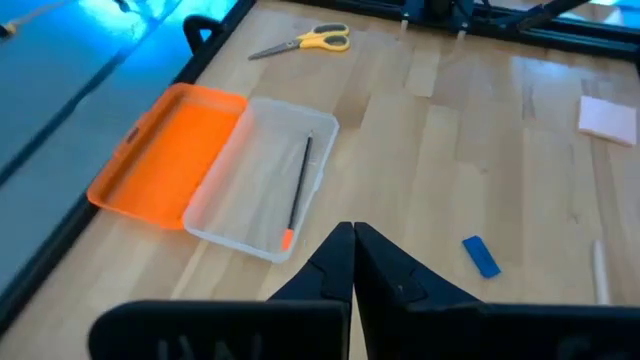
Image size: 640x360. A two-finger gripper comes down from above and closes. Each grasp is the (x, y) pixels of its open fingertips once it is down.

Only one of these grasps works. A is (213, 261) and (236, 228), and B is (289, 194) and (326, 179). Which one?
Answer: A

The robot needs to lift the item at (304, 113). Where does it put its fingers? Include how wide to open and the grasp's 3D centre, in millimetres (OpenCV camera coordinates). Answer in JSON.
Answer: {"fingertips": [[289, 181], [327, 192]], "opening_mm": 53, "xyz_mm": [-19, 5, 426]}

